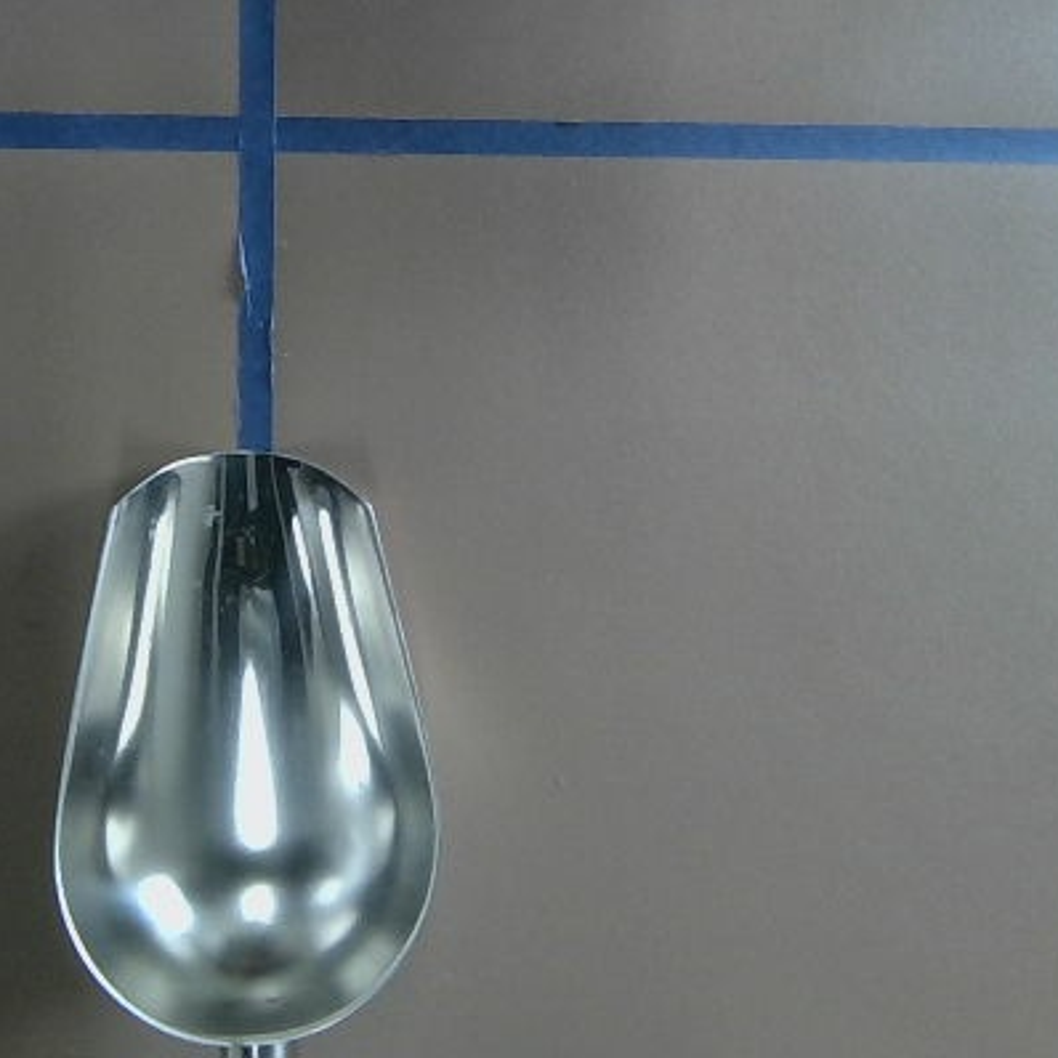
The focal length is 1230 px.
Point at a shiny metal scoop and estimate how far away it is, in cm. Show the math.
Pixel: (245, 844)
Edges: (67, 749), (423, 749)
Apparent size = 423 - 67 = 356 px
Real size ≈ 9.3 cm
Depth = focal length × real size / apparent size = 1230 × 9.3 / 356 = 32.1 cm
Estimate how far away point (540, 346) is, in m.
0.35
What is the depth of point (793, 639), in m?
0.36
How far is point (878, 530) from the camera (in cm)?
35.6
